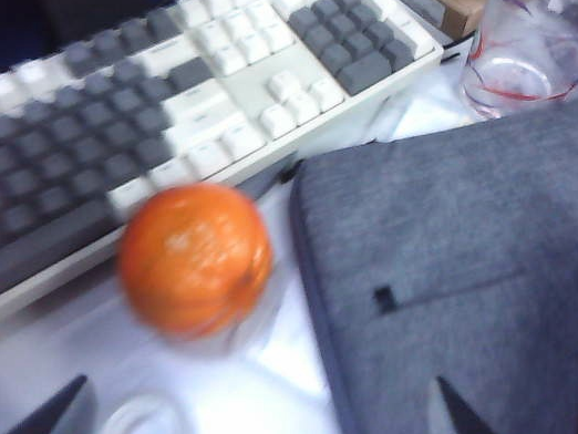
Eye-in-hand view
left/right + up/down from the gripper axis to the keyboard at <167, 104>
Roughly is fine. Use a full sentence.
To center the keyboard at <167, 104> on the tool axis, the gripper moves 3 in to the left and 1 in down.
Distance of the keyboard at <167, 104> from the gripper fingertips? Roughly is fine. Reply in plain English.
Straight-line range from the fingertips to the keyboard at <167, 104>: 9 in.
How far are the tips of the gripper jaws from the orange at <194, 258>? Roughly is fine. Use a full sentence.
The orange at <194, 258> sits 5 in from the gripper's fingertips.
